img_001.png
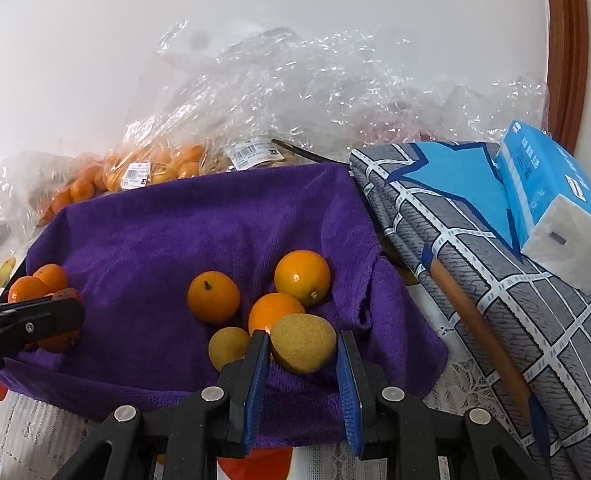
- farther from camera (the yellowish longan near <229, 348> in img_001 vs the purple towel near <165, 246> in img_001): the purple towel
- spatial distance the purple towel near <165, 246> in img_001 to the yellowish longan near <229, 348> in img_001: 5.5 inches
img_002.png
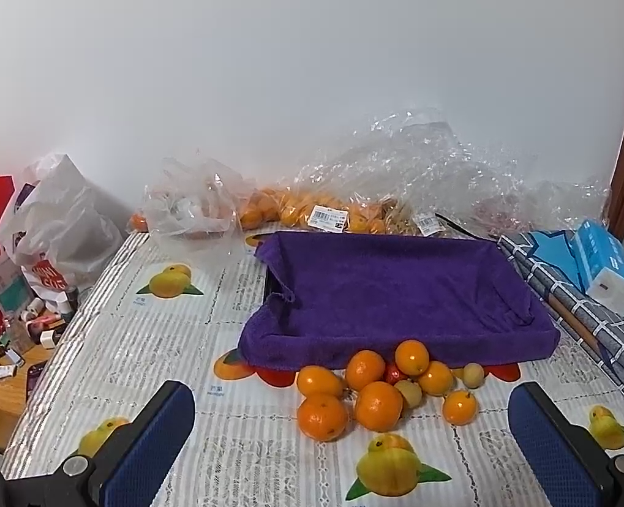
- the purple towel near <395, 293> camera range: 18.3 inches
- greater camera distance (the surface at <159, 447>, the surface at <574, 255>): the surface at <574, 255>
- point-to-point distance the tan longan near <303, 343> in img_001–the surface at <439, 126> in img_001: 12.9 inches
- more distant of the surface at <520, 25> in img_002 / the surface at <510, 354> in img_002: the surface at <520, 25> in img_002
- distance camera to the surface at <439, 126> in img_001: 12.3 inches
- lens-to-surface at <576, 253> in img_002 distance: 20.1 inches
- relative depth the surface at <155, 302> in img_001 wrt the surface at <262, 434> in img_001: 3.3 inches
